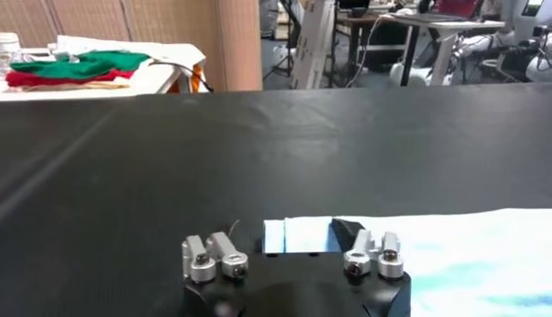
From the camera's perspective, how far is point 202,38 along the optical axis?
1678mm

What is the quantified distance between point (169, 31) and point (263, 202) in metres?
1.59

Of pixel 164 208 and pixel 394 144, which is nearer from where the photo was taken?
pixel 164 208

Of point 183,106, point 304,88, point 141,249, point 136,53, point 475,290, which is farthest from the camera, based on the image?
point 304,88

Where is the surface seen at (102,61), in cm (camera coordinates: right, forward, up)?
(-36.1, 58.0, 20.2)

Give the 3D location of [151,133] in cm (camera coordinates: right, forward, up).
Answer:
(-17.9, 40.4, 3.6)

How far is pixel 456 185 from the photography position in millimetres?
296

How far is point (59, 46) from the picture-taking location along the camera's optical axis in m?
0.66

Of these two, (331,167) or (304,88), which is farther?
(304,88)

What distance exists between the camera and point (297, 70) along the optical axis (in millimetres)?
2911

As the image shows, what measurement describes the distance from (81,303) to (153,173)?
0.15 metres

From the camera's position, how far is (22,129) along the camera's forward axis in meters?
0.42

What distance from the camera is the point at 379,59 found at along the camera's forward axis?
3.65 metres

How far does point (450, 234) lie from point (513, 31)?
205.0cm

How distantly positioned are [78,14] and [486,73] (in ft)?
11.46

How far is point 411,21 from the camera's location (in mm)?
1579

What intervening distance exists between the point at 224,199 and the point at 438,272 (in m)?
0.19

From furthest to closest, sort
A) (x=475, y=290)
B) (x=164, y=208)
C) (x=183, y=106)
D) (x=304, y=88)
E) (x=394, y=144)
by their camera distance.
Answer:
(x=304, y=88) → (x=183, y=106) → (x=394, y=144) → (x=164, y=208) → (x=475, y=290)

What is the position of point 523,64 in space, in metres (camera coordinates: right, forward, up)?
(1.453, 1.653, 0.561)

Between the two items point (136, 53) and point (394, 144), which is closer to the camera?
point (394, 144)

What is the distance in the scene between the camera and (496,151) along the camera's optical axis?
1.159 feet

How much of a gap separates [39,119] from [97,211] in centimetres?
30.1

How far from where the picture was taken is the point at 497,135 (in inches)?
15.19
